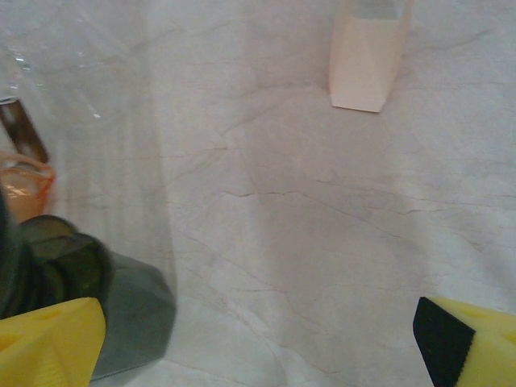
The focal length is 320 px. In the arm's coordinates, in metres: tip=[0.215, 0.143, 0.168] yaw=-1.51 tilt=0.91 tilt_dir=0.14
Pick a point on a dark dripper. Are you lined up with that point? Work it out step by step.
Dark dripper: pixel (142, 313)
Going straight down, the gripper lands at: (280, 333)
Error right in the image ~ -0.087 m
Error up in the image ~ 0.011 m
Image right, in the arm's axes = (cos(yaw), sin(yaw)) = (cos(-1.51), sin(-1.51)) = (0.061, -0.998)
Image up, in the arm's axes = (-sin(yaw), cos(yaw)) = (0.998, 0.061)
Move = error right * image right + error up * image up = -0.087 * (0.061, -0.998) + 0.011 * (0.998, 0.061) = (0.006, 0.087) m
Target = tip + move = (0.215, 0.143) + (0.006, 0.087) = (0.221, 0.230) m
Length of the move = sqrt(0.006**2 + 0.087**2) = 0.087 m
Lined up (within 0.02 m)? 0.087 >= 0.02, so no
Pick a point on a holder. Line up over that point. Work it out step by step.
Holder: pixel (367, 60)
Going straight down, the gripper lands at: (280, 333)
Error right in the image ~ 0.087 m
Error up in the image ~ 0.217 m
Image right, in the arm's axes = (cos(yaw), sin(yaw)) = (cos(-1.51), sin(-1.51)) = (0.061, -0.998)
Image up, in the arm's axes = (-sin(yaw), cos(yaw)) = (0.998, 0.061)
Move = error right * image right + error up * image up = 0.087 * (0.061, -0.998) + 0.217 * (0.998, 0.061) = (0.222, -0.074) m
Target = tip + move = (0.215, 0.143) + (0.222, -0.074) = (0.437, 0.069) m
Length of the move = sqrt(0.222**2 + (-0.074)**2) = 0.234 m
Lined up before moving (within 0.02 m)? 0.234 >= 0.02, so no
